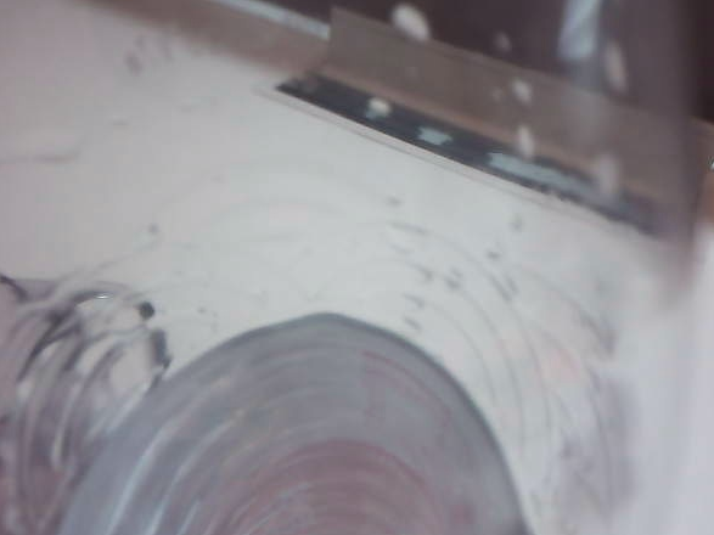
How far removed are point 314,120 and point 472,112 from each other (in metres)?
0.150

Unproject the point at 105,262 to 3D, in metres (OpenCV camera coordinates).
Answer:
(-0.146, -0.003, 0.326)

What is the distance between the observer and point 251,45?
0.583 metres

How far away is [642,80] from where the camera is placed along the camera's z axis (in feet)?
1.487

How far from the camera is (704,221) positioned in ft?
1.390

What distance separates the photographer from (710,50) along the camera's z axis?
1.381ft

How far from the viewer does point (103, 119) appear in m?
0.444

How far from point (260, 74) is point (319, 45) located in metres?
0.103

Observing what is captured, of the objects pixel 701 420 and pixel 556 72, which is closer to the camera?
pixel 701 420

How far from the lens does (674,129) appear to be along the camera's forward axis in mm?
443

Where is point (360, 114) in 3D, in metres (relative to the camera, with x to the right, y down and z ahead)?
(0.003, -0.137, 0.498)

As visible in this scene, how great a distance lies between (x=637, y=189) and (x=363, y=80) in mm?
274

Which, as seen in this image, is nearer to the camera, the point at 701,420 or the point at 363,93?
the point at 701,420

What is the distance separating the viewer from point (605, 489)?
0.247 metres

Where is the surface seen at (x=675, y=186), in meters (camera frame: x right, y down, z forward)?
(0.268, -0.068, 0.460)

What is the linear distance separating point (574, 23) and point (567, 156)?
108 millimetres

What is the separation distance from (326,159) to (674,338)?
27.1cm

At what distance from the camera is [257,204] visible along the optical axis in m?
0.381

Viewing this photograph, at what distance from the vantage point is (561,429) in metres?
0.269

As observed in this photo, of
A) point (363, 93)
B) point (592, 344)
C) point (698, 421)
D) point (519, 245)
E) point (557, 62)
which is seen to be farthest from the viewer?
point (363, 93)

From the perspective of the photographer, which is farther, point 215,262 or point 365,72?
point 365,72

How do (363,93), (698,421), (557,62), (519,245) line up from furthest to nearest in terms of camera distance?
(363,93), (557,62), (519,245), (698,421)

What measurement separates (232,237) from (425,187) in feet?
0.501
